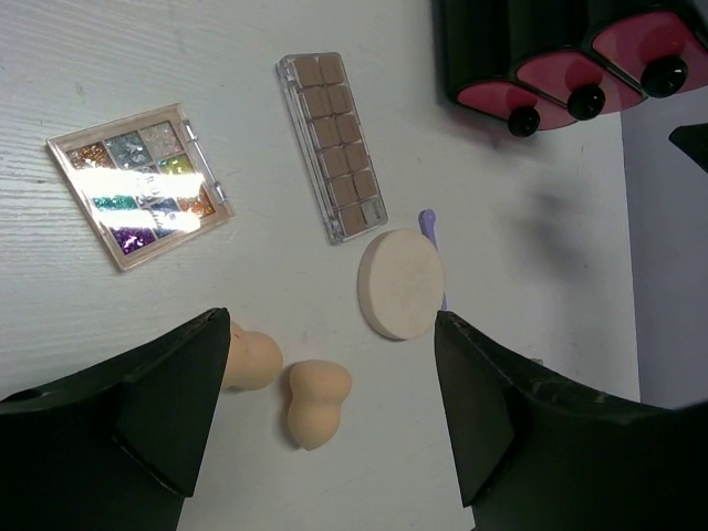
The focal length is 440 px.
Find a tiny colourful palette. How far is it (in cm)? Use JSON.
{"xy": [148, 193], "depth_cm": 23.4}
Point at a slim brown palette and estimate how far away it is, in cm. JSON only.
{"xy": [313, 77], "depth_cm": 29.5}
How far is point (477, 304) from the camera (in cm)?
42.3
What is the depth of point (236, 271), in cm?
26.6
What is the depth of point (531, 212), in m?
0.499
